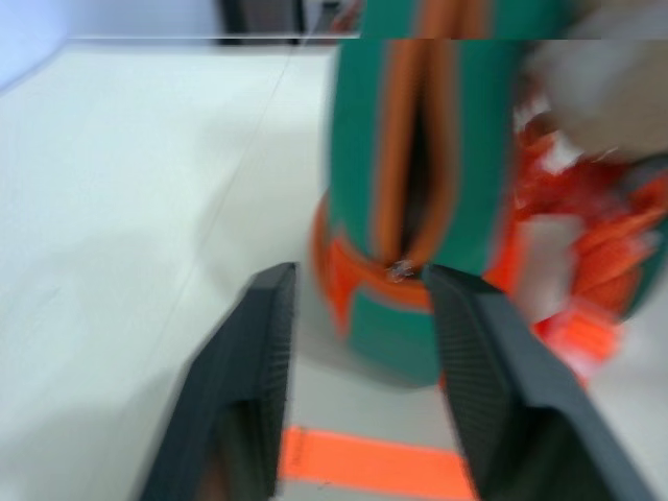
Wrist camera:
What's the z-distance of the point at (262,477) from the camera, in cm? 6.9 cm
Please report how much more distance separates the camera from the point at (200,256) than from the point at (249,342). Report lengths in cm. 25.7 cm
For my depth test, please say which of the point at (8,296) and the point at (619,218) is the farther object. The point at (8,296)
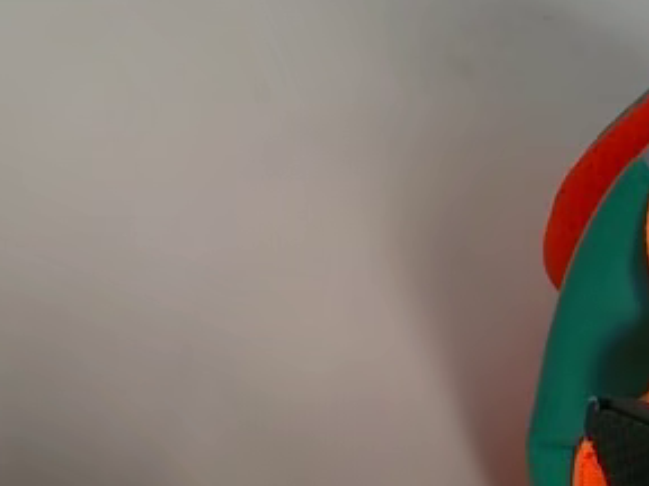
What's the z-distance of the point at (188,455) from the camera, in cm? 18.8 cm
